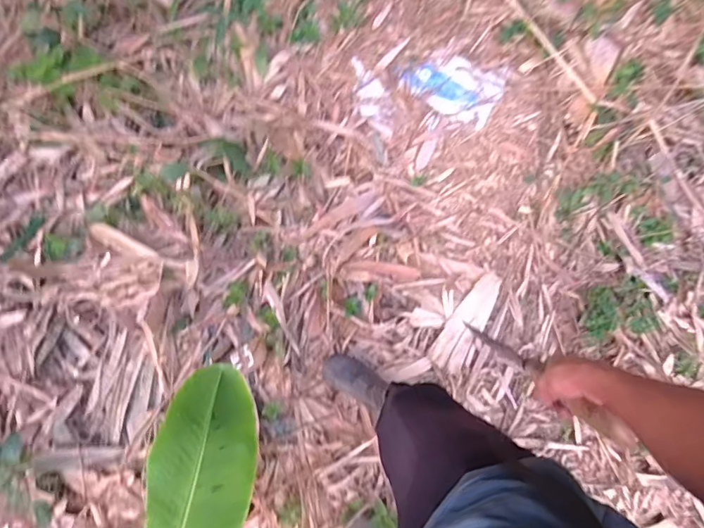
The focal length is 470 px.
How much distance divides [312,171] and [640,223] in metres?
1.049

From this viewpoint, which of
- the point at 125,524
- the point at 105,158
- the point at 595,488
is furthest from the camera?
the point at 105,158

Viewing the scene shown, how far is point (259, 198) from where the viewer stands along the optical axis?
4.767ft

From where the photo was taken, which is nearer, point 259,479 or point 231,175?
point 259,479

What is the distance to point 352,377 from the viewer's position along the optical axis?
51.23 inches

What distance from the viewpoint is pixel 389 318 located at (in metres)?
1.398

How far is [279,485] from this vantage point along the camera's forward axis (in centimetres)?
124.1

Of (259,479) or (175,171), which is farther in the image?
(175,171)

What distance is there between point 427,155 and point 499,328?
1.964ft

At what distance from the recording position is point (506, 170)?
1.556m

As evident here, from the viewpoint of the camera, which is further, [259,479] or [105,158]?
[105,158]

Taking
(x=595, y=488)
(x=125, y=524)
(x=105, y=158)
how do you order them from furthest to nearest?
(x=105, y=158) → (x=595, y=488) → (x=125, y=524)

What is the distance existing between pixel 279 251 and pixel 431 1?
107.5 cm

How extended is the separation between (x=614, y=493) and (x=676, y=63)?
138.0cm

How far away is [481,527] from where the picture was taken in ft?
1.424

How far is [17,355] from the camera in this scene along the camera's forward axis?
1.291 metres

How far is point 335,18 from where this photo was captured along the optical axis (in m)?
1.634

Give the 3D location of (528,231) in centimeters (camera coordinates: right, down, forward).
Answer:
(55.8, -10.4, 148.8)

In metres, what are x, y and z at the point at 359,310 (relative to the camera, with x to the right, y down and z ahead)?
(0.022, 0.134, 1.368)

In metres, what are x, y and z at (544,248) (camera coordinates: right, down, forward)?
(0.604, -0.050, 1.475)

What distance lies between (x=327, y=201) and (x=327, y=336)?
431 mm

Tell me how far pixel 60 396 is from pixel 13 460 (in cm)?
21.9

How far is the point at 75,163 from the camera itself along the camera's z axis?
145.6cm
